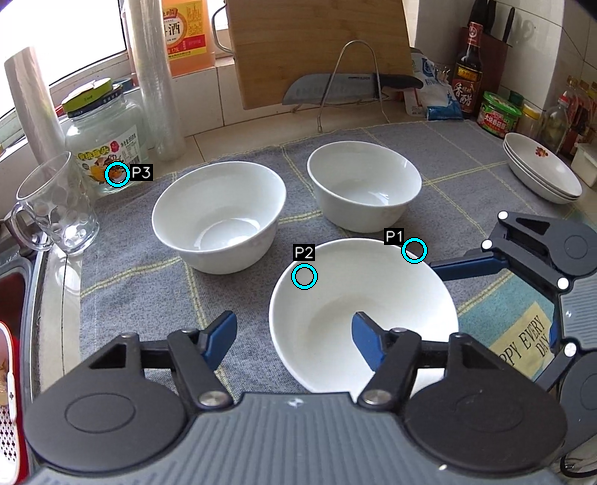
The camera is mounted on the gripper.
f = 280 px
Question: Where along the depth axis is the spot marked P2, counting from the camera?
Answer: 6.9 inches.

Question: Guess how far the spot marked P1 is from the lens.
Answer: 9.8 inches.

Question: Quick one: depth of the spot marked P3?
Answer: 11.6 inches.

